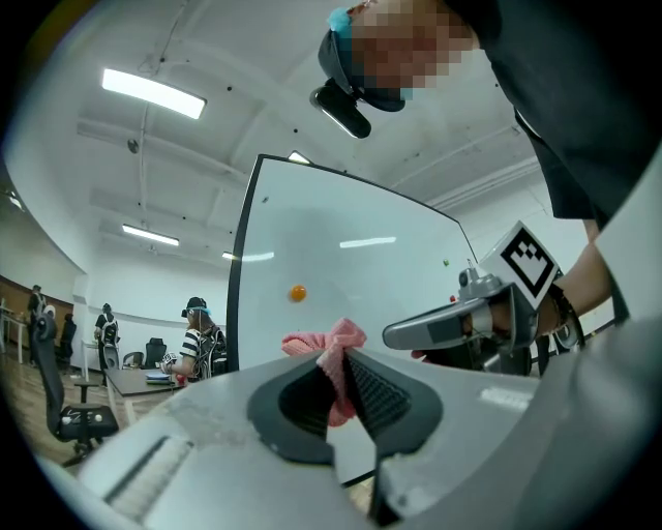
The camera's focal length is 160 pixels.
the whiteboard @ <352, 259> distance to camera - 0.430 meters.
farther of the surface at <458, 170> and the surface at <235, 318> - The surface at <458, 170>.
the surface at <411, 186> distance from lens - 2.699 meters.
